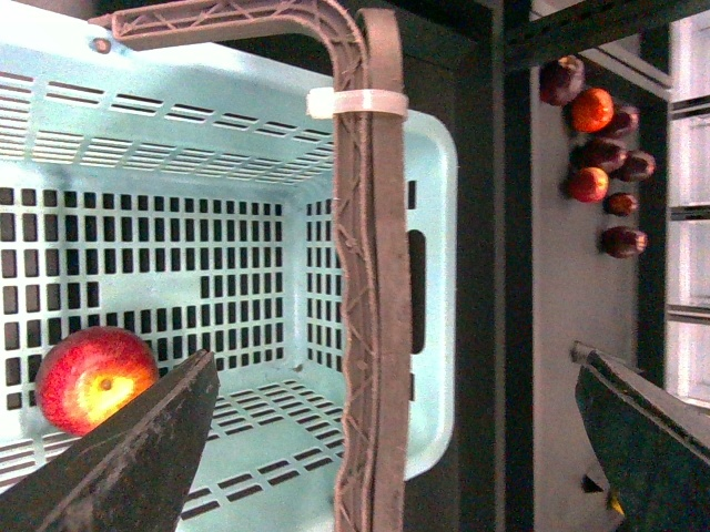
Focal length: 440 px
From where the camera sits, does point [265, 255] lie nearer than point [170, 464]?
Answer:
No
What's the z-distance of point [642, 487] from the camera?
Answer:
80 mm
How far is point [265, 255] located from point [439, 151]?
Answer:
212 mm
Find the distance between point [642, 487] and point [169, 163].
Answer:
373 mm
